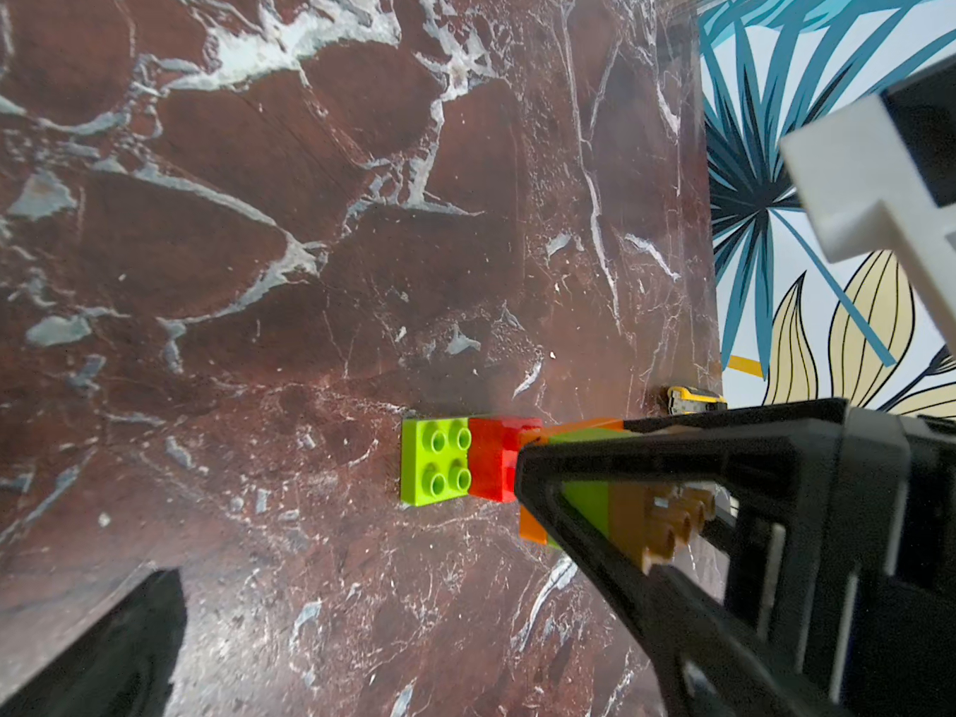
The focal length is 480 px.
Report the distance the lime green square brick located at (435,442) lies ahead of the fingertips along the gripper's heading.
9.4 cm
right of the claw: the lime green square brick located at (435,442)?
Yes
